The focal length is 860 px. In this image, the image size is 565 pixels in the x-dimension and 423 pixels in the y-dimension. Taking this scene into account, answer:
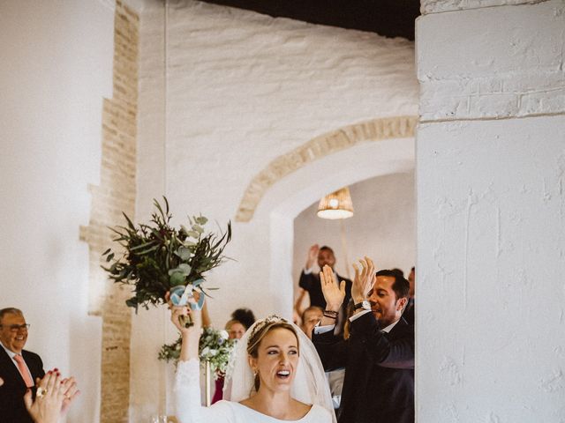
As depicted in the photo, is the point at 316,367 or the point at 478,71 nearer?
the point at 478,71

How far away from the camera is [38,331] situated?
6883 millimetres

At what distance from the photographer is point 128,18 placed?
8453 mm

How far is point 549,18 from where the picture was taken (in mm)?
2658

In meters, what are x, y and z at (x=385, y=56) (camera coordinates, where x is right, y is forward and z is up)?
(0.94, 7.91, 1.42)

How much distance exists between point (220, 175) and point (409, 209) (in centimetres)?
374

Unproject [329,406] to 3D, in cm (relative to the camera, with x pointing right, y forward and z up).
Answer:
(21, 392, -89)

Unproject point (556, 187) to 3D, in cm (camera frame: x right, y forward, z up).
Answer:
(83, 262, 7)

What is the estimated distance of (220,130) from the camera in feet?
26.8

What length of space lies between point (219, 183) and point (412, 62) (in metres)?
2.09

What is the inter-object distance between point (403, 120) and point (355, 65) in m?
0.70

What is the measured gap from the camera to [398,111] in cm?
778

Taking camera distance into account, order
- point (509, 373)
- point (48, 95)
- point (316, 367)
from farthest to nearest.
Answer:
point (48, 95)
point (316, 367)
point (509, 373)

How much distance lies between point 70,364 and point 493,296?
5403mm

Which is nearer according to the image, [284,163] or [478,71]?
[478,71]

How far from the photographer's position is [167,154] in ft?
27.2

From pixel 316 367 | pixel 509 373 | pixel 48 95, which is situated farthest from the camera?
pixel 48 95

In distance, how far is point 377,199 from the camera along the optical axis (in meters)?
11.3

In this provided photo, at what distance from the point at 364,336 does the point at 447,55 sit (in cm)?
157

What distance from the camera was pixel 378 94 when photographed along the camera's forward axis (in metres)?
7.85

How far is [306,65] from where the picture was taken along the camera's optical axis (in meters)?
8.09

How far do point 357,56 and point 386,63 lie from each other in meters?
0.27

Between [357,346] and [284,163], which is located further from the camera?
[284,163]
